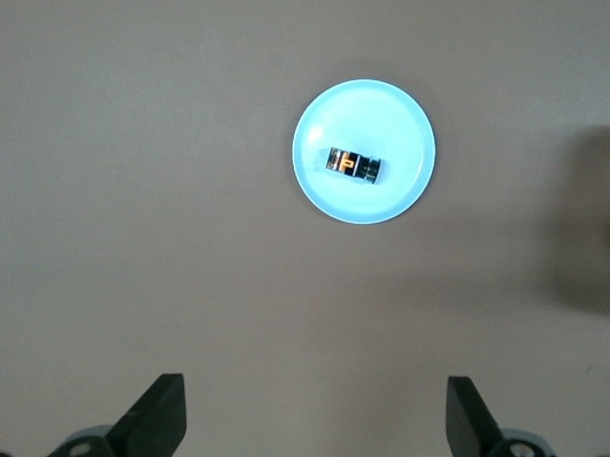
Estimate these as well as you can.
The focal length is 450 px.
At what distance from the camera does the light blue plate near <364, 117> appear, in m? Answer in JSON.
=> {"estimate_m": 0.583}
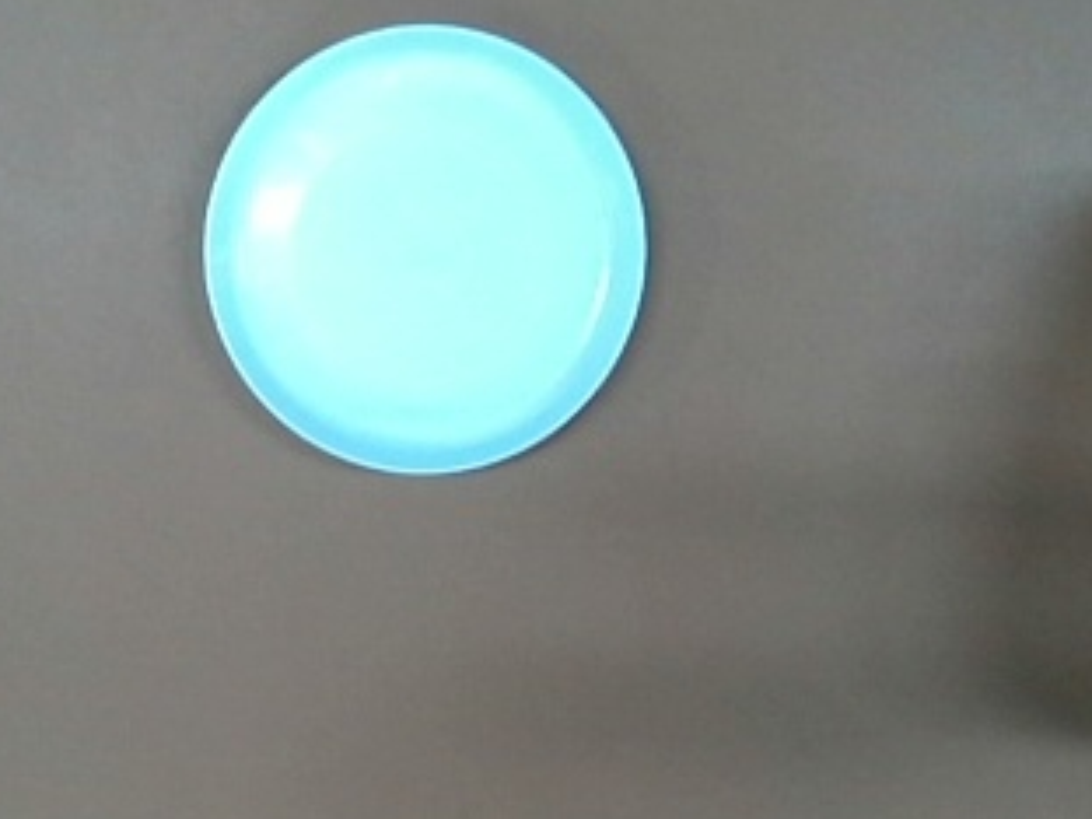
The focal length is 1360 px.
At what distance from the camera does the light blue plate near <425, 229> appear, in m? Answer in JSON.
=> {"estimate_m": 0.579}
